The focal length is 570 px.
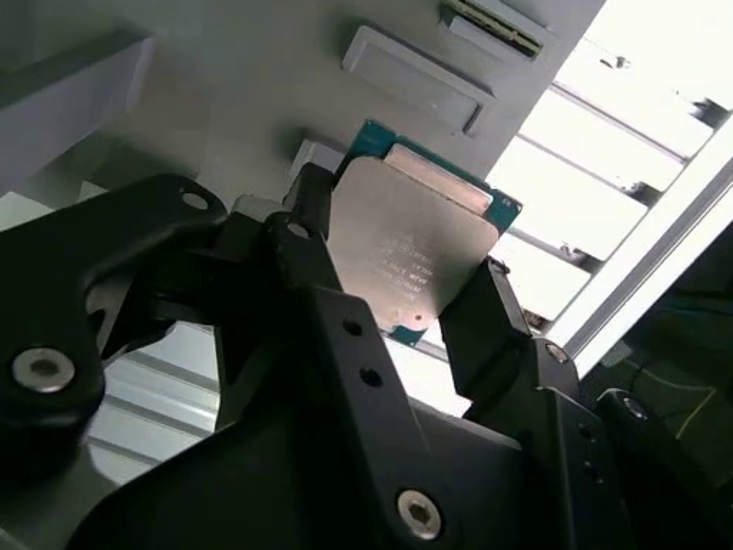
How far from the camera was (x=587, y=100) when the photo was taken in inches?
8.96

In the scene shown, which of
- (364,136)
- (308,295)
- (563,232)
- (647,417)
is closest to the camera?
(308,295)

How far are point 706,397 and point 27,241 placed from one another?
5.258ft

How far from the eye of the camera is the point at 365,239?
0.142 m

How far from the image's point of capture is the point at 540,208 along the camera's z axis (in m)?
0.252

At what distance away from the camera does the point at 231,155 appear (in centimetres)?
23.6

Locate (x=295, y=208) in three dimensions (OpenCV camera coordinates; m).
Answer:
(-0.015, -0.014, 0.122)

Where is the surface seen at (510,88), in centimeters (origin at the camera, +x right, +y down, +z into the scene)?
(5.6, -7.2, 21.7)

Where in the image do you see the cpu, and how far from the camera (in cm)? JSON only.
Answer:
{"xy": [418, 231], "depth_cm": 14.0}

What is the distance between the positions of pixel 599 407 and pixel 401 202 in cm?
6.2

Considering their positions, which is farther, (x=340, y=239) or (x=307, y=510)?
(x=340, y=239)

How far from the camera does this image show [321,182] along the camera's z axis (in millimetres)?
136

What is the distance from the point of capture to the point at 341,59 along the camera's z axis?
0.214 meters

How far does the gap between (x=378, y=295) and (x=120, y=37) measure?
141 millimetres

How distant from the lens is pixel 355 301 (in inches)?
3.66

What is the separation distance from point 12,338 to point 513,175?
0.707ft

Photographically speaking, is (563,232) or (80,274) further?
(563,232)

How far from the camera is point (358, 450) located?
0.213 feet
